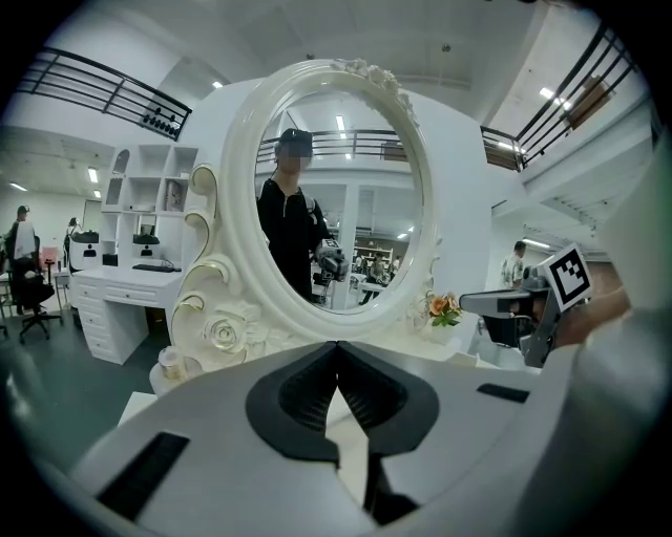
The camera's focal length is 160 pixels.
Tell me how far into the scene pixel (272, 265) sits, measured from the camera.
A: 12.8 cm B: 38.1 cm C: 22.1 cm D: 7.4 cm
C: 22.1 cm
Report the depth value at pixel (224, 240).
A: 18.4 cm B: 12.6 cm
A: 18.4 cm
How much depth separates pixel (228, 148) from pixel (306, 120)?
A: 281.3 cm B: 480.3 cm
A: 281.3 cm
